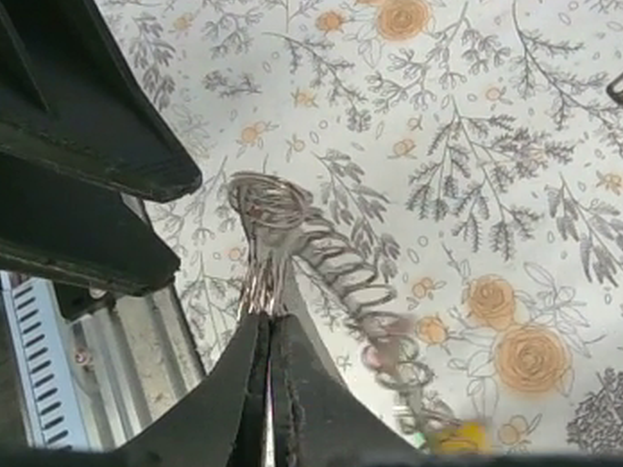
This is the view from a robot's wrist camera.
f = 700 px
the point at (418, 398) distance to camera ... 41 centimeters
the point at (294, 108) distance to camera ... 51 centimeters
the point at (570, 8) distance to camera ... 47 centimeters
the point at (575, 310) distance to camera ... 40 centimeters
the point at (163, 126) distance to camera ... 16 centimeters
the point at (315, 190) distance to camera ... 48 centimeters
